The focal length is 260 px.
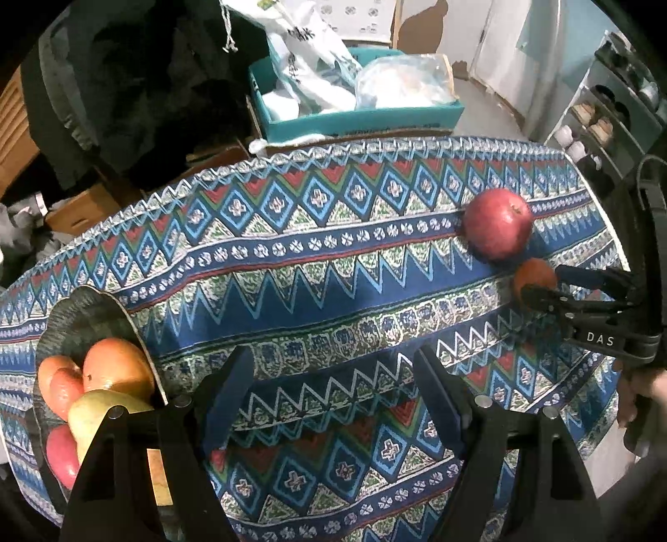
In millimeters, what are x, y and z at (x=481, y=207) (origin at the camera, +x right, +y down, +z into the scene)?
(125, -61, 180)

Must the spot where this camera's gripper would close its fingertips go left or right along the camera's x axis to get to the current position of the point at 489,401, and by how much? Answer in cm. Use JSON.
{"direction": "right", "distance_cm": 5.4}

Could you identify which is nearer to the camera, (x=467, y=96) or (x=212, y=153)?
(x=212, y=153)

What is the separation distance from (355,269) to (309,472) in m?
0.151

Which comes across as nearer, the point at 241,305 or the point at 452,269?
the point at 241,305

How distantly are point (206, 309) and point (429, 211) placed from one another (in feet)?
0.682

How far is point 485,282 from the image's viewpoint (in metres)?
0.206

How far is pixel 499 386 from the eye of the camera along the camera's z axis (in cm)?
16.9

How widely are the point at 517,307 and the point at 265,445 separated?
0.800 feet

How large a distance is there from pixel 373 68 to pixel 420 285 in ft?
1.201

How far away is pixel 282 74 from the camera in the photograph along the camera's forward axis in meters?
0.302

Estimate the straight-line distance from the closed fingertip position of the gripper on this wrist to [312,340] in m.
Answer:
0.042

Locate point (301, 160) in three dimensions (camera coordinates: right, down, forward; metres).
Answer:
(-0.028, -0.110, 0.215)

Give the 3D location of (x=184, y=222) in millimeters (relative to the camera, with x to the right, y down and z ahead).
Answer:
(-126, -50, 188)

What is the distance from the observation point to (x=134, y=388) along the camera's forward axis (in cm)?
11.9

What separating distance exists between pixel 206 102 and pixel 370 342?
0.488m

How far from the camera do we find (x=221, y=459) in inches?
4.97

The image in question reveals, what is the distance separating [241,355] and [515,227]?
0.706 feet

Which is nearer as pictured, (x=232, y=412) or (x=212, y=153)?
(x=232, y=412)

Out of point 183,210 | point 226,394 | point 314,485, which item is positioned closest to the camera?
point 226,394

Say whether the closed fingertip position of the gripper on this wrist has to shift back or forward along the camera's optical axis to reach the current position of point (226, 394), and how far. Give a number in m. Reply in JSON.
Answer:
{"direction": "back", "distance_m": 0.049}

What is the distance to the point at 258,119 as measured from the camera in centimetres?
33.3

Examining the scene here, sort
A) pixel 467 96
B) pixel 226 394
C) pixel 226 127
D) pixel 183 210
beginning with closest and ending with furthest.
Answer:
pixel 226 394
pixel 183 210
pixel 226 127
pixel 467 96

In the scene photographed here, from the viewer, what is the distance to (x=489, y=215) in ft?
0.574

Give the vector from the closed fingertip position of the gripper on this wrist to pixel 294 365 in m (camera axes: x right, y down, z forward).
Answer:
(-0.024, 0.020, 0.029)

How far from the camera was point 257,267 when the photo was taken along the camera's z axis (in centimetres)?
17.9

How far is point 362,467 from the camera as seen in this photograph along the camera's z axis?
0.134 metres
